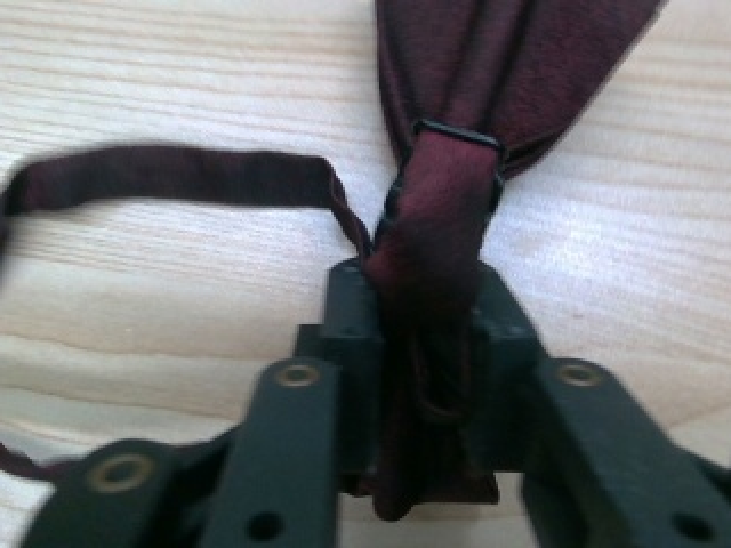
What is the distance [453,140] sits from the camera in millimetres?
83

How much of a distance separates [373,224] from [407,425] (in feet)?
0.160

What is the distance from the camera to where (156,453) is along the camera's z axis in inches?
2.32

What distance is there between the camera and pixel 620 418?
6.1 centimetres

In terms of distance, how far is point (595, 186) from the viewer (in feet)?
0.381

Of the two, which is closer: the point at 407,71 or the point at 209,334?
the point at 407,71

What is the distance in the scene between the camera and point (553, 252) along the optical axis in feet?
0.378

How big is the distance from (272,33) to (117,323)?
80 mm

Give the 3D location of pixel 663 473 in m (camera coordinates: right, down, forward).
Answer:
(0.032, 0.021, 0.052)

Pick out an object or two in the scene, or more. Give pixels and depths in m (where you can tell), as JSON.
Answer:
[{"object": "strap", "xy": [161, 174], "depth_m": 0.120}, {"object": "dark red bow tie", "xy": [503, 55]}]

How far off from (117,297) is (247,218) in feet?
0.119

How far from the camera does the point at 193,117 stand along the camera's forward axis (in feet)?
0.399

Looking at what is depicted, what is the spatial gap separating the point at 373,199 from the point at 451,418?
2.20 inches

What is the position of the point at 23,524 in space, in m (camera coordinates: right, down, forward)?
(-0.078, 0.057, 0.114)

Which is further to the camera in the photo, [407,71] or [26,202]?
[26,202]

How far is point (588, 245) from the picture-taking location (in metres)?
0.115

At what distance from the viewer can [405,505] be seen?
8.9 centimetres
